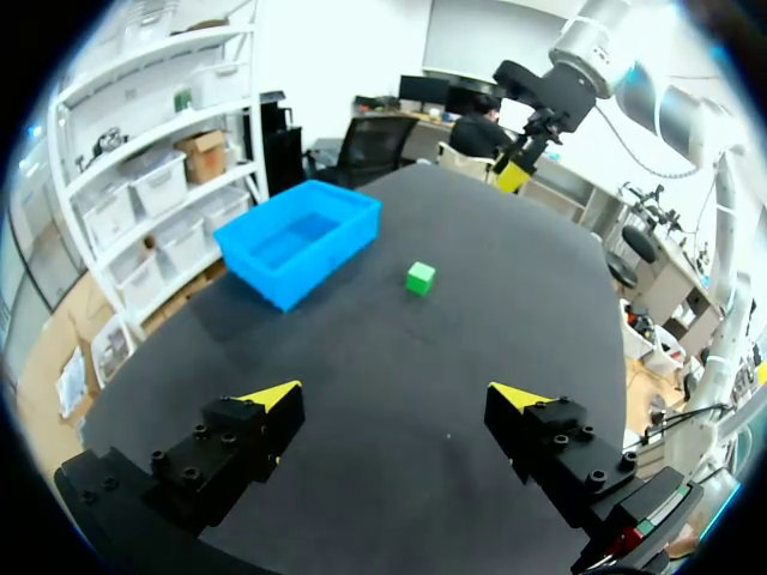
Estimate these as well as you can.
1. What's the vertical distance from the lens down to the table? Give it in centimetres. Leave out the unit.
25.7
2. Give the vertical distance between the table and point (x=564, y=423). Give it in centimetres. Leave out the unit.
18.6
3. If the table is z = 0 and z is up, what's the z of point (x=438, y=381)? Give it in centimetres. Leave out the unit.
0.0
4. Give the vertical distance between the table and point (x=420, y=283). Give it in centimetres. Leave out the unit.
2.0
